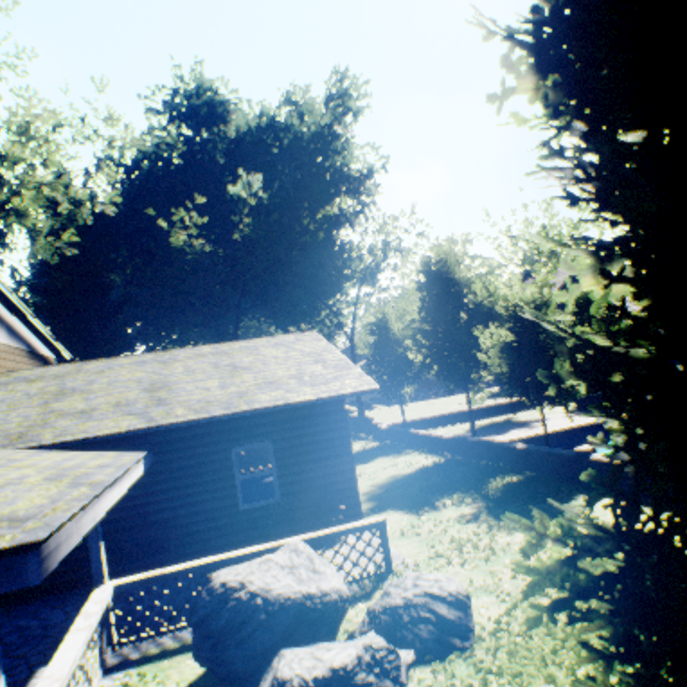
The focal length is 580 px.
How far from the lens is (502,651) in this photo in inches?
287

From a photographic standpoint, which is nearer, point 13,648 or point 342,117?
point 13,648

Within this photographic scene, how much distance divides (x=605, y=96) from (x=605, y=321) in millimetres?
32718

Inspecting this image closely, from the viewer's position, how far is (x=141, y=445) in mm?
14440

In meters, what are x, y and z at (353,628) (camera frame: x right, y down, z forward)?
(0.18, 4.41, 8.89)

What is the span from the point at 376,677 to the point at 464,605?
1887mm

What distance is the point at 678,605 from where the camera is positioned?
3.61 metres

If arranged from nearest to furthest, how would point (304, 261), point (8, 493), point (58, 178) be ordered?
point (8, 493) < point (58, 178) < point (304, 261)

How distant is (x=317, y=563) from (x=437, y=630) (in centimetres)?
197

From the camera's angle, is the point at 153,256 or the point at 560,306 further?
the point at 560,306

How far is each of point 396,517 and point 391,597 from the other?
6.89m

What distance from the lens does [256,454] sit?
29.7 m

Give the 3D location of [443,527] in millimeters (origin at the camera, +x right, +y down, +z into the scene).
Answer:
(2393, 4357, 13411)

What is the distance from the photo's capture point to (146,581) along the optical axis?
32.6 feet

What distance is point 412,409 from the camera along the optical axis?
54.7m

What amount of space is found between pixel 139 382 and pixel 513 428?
61.9 ft

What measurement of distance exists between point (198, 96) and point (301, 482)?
53900 mm

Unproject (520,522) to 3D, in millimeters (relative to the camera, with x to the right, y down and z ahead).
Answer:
(1319, 1324, 4155)

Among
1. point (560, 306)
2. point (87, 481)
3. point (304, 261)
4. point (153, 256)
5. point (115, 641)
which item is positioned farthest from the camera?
point (304, 261)

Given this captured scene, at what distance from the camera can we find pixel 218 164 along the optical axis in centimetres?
5933

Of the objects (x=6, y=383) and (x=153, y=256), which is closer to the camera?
(x=6, y=383)

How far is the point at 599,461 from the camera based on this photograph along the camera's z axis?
46.7 feet

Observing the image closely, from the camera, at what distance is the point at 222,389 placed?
15250mm
